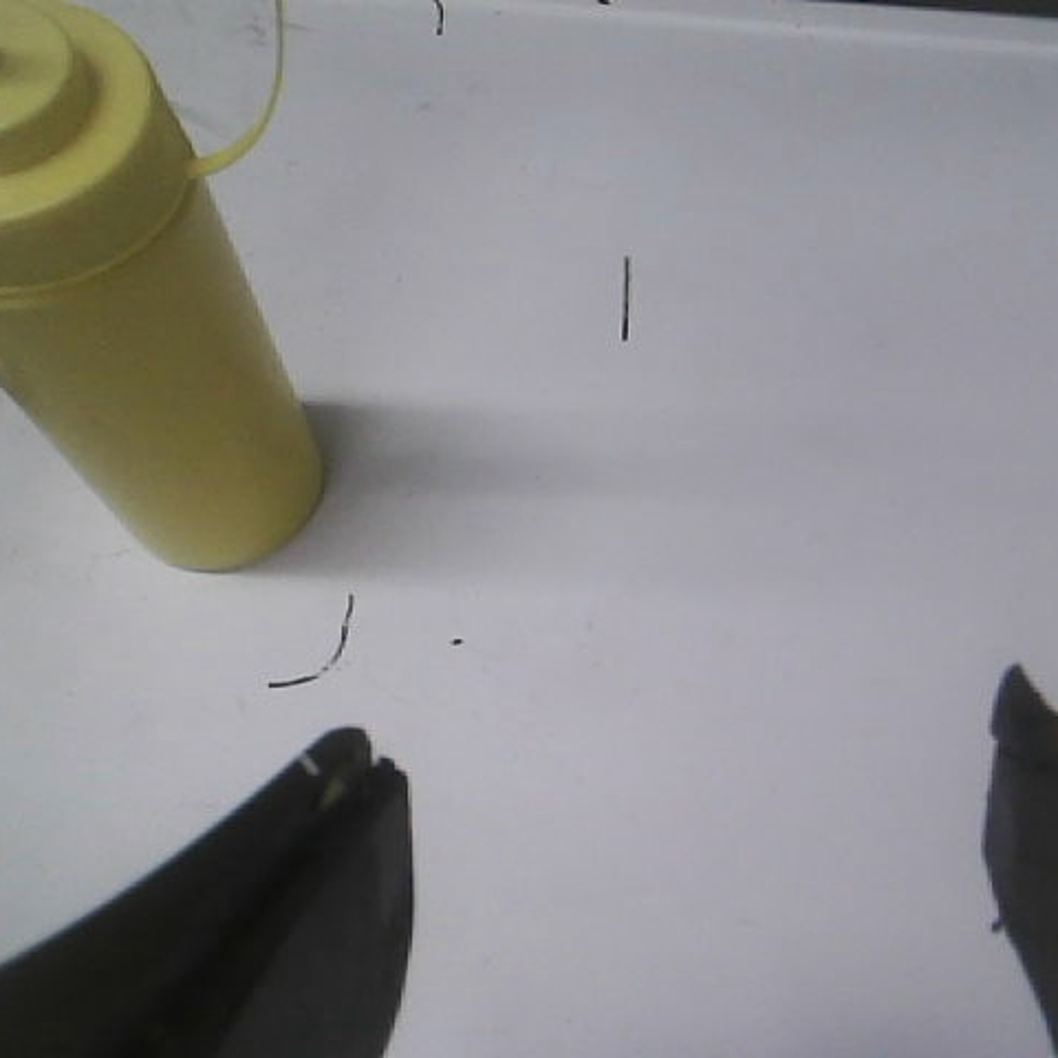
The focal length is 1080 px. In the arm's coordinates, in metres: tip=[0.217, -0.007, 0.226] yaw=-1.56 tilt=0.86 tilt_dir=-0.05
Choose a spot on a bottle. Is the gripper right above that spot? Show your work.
Bottle: pixel (115, 318)
Where the gripper would land: (647, 984)
Error right in the picture ≈ -0.115 m
Error up in the picture ≈ 0.117 m
Picture right, in the arm's axes = (cos(yaw), sin(yaw)) = (cos(-1.56), sin(-1.56)) = (0.011, -1.000)
Picture up, in the arm's axes = (-sin(yaw), cos(yaw)) = (1.000, 0.011)
Move = error right × picture right + error up × picture up = -0.115 × (0.011, -1.000) + 0.117 × (1.000, 0.011) = (0.116, 0.116) m
New position = tip + move = (0.217, -0.007) + (0.116, 0.116) = (0.333, 0.109) m
Length of the move = √(0.116² + 0.116²) = 0.164 m
Lined up (within 0.02 m)? 0.164 ≥ 0.02, so no
